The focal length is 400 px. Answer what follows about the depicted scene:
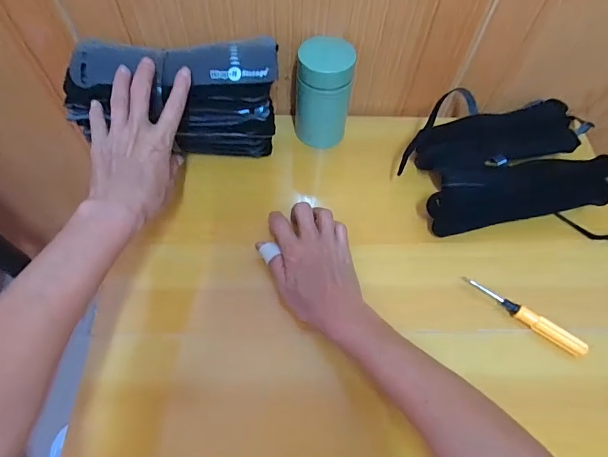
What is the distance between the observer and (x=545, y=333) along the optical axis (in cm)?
39.1

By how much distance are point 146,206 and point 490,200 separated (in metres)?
0.380

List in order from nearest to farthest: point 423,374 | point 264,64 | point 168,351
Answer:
point 423,374
point 264,64
point 168,351

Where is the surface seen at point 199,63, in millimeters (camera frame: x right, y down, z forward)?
(-105, -166, 399)

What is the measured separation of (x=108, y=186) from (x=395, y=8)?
1.133 ft

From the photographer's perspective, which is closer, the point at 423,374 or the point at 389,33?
the point at 423,374

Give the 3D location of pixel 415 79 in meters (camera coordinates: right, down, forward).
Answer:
(0.143, -0.192, 0.511)

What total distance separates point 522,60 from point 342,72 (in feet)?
0.782

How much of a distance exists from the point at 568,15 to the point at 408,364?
433mm

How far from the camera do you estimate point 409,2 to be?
0.423 m

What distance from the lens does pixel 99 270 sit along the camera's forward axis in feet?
0.949

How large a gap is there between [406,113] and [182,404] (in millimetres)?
484

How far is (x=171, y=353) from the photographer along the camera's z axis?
1.609 ft

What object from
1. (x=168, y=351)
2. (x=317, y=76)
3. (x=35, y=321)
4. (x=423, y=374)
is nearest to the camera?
(x=35, y=321)

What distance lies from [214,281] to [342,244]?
203mm

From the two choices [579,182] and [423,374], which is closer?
[423,374]

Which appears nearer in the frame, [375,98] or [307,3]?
[307,3]

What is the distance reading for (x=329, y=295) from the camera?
1.213 ft

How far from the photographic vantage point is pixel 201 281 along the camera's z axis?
520 mm

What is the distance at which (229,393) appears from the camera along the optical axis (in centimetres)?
50.6

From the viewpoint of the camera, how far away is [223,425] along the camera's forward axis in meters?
0.492

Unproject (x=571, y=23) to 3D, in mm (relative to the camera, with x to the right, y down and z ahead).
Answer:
(308, -236, 459)

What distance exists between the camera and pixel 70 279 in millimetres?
265
